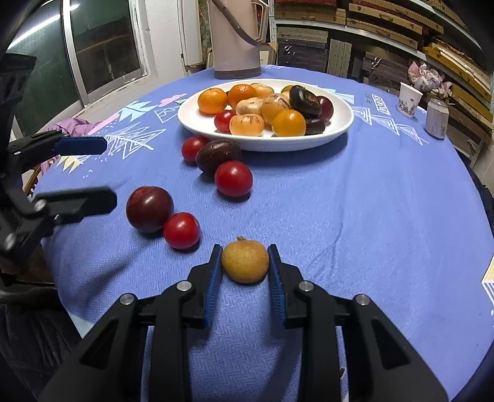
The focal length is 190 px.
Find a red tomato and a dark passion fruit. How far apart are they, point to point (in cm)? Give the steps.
Red tomato: at (232, 176), depth ~ 15.2 cm
Dark passion fruit: at (218, 151), depth ~ 15.9 cm
Gap in the image plane ~ 2.7 cm
Depth gap = 15.9 - 15.2 = 0.7 cm
Total distance = sqrt(gap in the image plane**2 + depth gap**2) = sqrt(2.7**2 + 0.7**2) = 2.8 cm
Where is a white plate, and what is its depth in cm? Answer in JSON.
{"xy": [259, 144], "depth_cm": 17.4}
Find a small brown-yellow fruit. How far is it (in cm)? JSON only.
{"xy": [244, 258], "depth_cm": 10.3}
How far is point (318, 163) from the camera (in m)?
0.196
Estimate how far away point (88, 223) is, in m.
0.158
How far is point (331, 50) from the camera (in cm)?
92.8
